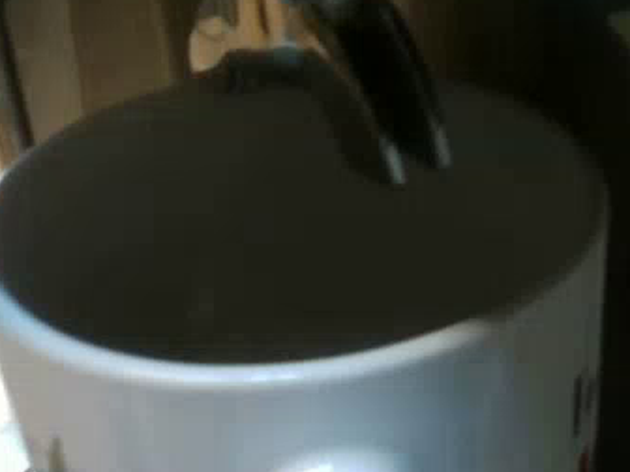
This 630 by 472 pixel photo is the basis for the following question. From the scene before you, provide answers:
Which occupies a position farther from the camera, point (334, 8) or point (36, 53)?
point (36, 53)

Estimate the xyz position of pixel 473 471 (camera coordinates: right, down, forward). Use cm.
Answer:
(1.8, 2.7, 12.9)

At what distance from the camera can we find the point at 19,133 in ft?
0.712

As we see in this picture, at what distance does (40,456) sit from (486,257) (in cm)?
6.1

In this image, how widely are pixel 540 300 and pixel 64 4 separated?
0.378 feet

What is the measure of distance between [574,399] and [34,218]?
72 millimetres

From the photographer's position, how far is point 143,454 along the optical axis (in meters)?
0.129

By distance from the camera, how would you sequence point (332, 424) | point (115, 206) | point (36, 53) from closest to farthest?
point (332, 424)
point (115, 206)
point (36, 53)

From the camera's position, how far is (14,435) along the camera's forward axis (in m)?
0.260

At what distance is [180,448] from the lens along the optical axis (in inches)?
4.98

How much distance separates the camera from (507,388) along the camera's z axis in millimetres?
127

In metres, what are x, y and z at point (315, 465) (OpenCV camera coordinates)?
(0.000, 0.025, 0.122)

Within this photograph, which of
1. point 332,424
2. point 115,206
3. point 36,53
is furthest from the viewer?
point 36,53

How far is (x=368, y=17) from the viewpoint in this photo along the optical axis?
137mm

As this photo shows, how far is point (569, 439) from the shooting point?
142 mm

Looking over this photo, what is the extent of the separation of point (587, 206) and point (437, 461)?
0.037 meters

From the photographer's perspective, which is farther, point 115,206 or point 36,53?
point 36,53

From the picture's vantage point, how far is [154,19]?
201 millimetres

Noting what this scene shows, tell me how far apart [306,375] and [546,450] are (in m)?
0.036

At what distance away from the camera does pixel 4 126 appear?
21.7 cm

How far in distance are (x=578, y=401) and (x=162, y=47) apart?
10.0 cm

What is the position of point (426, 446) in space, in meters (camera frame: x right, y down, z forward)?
(0.012, 0.023, 0.125)

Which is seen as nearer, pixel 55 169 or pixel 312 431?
pixel 312 431
